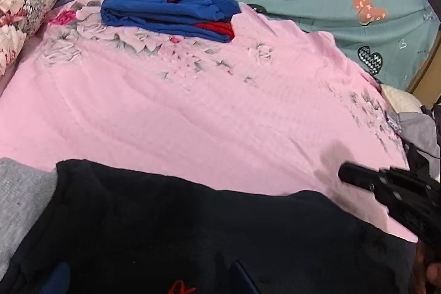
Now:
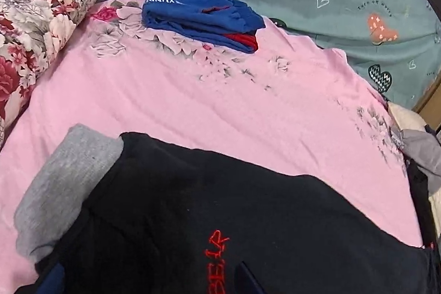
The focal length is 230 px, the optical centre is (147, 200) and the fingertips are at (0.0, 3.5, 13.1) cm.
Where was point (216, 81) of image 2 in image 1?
[185, 77]
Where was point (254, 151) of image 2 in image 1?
[231, 158]
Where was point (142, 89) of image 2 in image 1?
[96, 98]
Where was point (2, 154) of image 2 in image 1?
out of view
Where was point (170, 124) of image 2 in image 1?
[126, 137]
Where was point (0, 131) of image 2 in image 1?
out of view
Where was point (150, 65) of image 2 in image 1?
[107, 69]
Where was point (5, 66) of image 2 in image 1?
out of view
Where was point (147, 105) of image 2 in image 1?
[99, 116]
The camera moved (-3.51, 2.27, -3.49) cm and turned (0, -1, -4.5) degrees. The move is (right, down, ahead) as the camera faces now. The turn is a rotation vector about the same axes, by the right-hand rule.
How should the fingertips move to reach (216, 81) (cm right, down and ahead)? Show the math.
Same point in image 1: (185, 77)
Lens distortion: too large to triangulate
Depth ≈ 27.7 cm
Right of the camera ≈ 9.5 cm
Down from the camera ≈ -16.5 cm
From the fingertips = (right, down, depth) − fingertips = (9.5, -16.5, 27.7) − (0.0, 3.5, 13.1) = (9.5, -20.0, 14.6) cm
Would closing now pinch that exact spot? no
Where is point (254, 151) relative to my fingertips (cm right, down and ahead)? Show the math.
Same point in image 1: (231, 158)
Lens distortion: too large to triangulate
Depth ≈ 23.5 cm
Right of the camera ≈ 11.9 cm
Down from the camera ≈ -5.5 cm
From the fingertips = (right, down, depth) − fingertips = (11.9, -5.5, 23.5) − (0.0, 3.5, 13.1) = (11.9, -9.0, 10.4) cm
Would closing now pinch that exact spot? no
